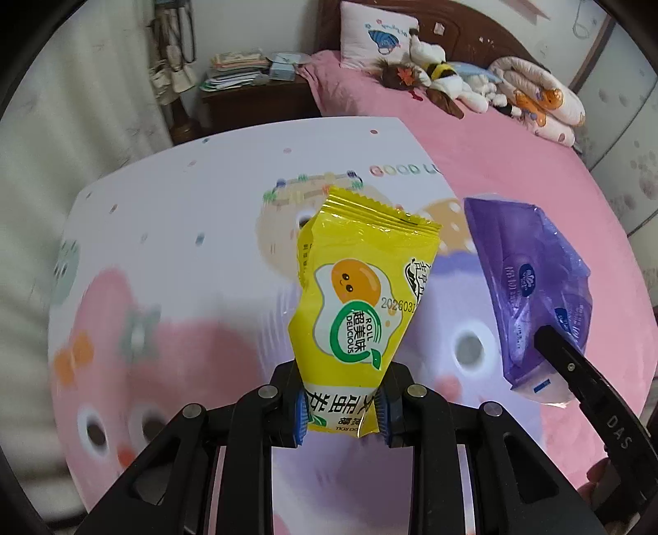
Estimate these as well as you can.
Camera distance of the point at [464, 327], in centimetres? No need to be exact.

The camera is separated from the point at [464, 327] by 26 cm.

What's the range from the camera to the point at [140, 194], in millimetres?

The distance between the lens and the point at [140, 194] is 282 mm.

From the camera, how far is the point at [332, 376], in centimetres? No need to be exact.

The distance from the camera to the point at [332, 376] is 9 cm.

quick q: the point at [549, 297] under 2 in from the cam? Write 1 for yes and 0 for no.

0

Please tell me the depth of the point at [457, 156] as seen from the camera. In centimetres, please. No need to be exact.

In camera coordinates, the point at [457, 156] has a depth of 62 cm.

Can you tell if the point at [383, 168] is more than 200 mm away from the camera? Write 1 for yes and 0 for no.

1

